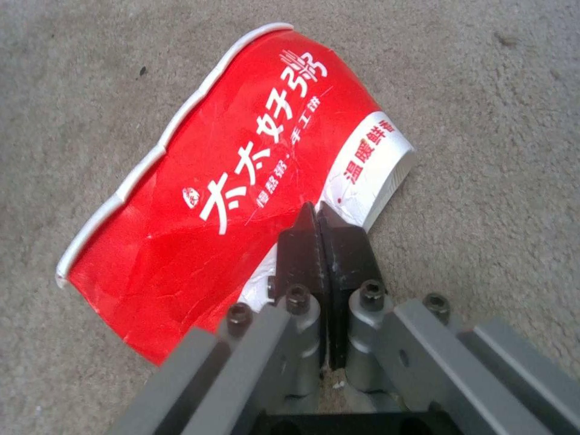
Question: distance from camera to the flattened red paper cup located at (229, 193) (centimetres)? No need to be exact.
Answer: 16cm

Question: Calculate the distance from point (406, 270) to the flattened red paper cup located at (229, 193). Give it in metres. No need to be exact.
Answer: 0.10m

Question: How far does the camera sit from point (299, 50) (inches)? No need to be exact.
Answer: 7in

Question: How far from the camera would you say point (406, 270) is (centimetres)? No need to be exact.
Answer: 16cm

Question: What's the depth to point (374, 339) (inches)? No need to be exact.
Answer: 4in

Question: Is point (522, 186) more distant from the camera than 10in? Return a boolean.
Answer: False

